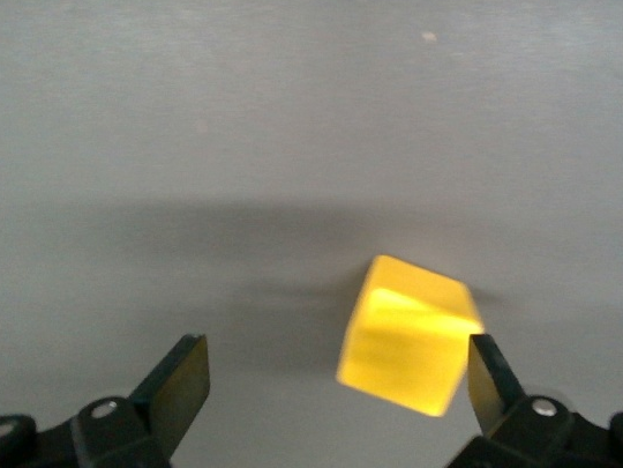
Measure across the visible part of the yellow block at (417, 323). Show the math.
Real size ≈ 6.5 cm
Edge pixels: (389, 400), (435, 274)
Size in the image = √((435 - 389)² + (400 - 274)²) = 134 px
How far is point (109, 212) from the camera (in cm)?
24.7
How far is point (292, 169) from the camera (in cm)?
23.7
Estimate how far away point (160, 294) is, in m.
0.252
